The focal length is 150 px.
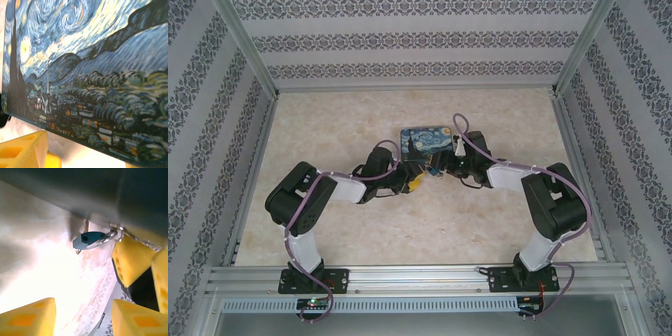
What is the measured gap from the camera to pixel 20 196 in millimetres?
78

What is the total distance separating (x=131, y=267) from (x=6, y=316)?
0.416 feet

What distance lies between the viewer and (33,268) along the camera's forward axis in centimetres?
11.0

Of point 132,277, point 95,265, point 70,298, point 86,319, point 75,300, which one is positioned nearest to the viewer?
point 132,277

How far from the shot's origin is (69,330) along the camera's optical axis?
268 millimetres

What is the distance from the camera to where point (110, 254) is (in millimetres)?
317

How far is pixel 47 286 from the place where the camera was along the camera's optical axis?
0.457ft

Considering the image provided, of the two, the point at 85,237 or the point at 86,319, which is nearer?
the point at 85,237

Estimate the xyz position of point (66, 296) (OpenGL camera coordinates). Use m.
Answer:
(-0.023, -0.056, -0.188)

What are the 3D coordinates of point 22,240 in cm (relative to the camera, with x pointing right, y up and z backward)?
(-3.7, 0.7, -9.1)

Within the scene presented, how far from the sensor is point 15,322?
7.0 centimetres

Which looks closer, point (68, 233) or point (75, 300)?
point (68, 233)

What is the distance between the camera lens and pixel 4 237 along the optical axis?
0.079 m

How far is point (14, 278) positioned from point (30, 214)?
42 mm

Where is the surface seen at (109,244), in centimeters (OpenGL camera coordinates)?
(4.8, 1.3, -27.9)

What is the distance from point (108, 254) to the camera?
0.300 metres

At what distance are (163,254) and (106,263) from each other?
0.206 metres

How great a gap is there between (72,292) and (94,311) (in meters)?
0.241

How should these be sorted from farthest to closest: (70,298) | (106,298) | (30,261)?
1. (106,298)
2. (70,298)
3. (30,261)

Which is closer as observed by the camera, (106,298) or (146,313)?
(146,313)

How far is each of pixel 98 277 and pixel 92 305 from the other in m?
0.098

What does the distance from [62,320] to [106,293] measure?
0.282 metres

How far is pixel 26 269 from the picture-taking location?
10.4 centimetres
